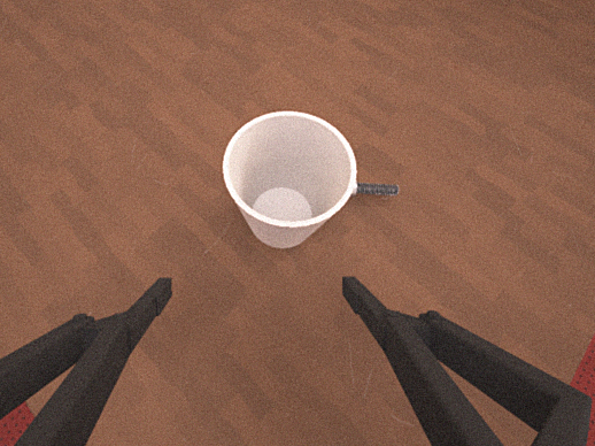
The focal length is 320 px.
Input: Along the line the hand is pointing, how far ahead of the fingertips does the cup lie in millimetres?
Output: 94 millimeters.
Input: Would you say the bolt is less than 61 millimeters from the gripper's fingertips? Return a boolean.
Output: False
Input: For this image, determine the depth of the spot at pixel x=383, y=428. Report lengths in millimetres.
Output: 203 millimeters.
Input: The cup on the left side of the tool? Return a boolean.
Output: False
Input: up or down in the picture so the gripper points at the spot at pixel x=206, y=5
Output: Up.
